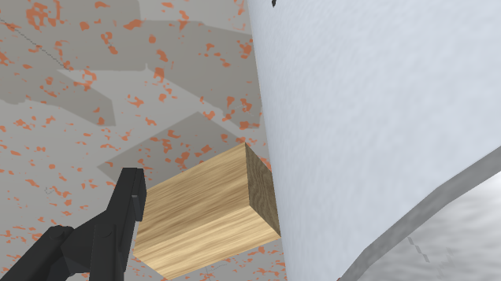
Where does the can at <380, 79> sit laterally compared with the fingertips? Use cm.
1.2 centimetres right
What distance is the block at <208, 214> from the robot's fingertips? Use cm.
1.5 centimetres
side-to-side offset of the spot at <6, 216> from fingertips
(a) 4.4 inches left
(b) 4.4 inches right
(a)
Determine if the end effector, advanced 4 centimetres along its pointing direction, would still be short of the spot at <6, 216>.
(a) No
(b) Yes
(a)
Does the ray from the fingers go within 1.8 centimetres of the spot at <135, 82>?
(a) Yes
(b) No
(b)
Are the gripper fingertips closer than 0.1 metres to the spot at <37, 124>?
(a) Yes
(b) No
(a)
